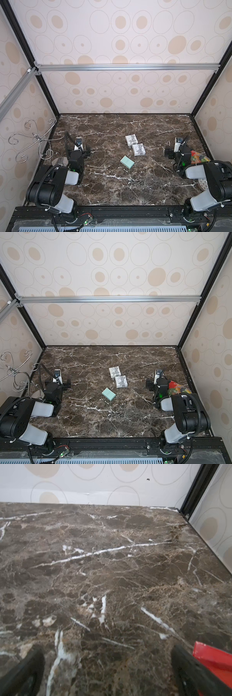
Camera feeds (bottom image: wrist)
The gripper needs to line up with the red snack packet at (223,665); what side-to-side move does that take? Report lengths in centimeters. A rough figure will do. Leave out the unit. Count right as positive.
10
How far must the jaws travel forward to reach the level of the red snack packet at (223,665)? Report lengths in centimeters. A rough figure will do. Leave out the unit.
1
